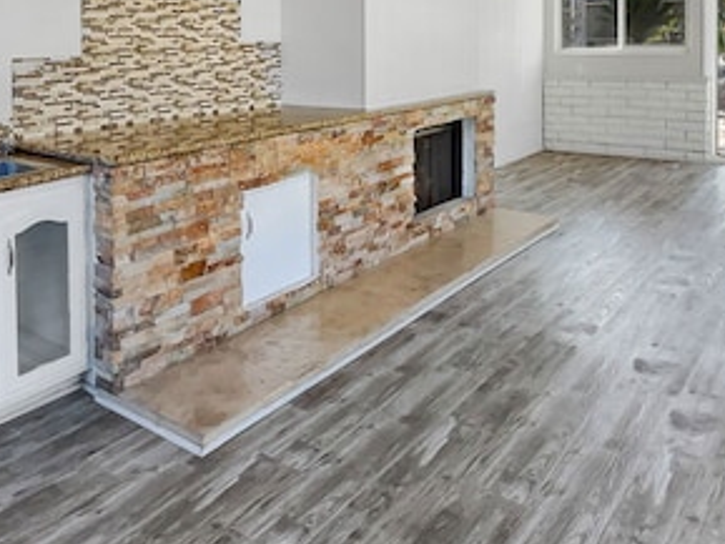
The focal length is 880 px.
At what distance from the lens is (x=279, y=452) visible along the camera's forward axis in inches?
125

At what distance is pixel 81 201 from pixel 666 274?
356 cm

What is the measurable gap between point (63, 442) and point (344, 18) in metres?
3.30

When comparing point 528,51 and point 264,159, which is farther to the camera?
point 528,51

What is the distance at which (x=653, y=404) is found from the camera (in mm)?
3550

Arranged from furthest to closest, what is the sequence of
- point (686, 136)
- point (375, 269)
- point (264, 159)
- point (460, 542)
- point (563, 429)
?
point (686, 136) → point (375, 269) → point (264, 159) → point (563, 429) → point (460, 542)

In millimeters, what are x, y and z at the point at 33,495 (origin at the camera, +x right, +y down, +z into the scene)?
(-1085, 739, 2883)

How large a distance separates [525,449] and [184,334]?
1595mm

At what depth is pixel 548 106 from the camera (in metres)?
10.4

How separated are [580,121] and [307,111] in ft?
18.7

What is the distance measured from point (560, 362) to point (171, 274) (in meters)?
1.79

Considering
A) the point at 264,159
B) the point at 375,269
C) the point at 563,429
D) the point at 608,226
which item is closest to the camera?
the point at 563,429

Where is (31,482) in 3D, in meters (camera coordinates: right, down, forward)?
(-1.12, 0.72, 2.96)

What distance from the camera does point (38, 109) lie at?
13.6 ft

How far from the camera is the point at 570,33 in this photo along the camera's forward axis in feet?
33.8

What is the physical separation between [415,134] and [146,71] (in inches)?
71.7

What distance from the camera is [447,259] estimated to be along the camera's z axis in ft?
18.1

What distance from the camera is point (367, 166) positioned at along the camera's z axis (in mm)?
5224

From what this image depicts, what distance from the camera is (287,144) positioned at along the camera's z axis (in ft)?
14.8

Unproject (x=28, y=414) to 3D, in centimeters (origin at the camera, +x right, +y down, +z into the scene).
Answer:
(-132, 57, 347)

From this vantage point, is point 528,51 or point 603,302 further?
point 528,51

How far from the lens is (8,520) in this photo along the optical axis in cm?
273

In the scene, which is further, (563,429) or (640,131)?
(640,131)
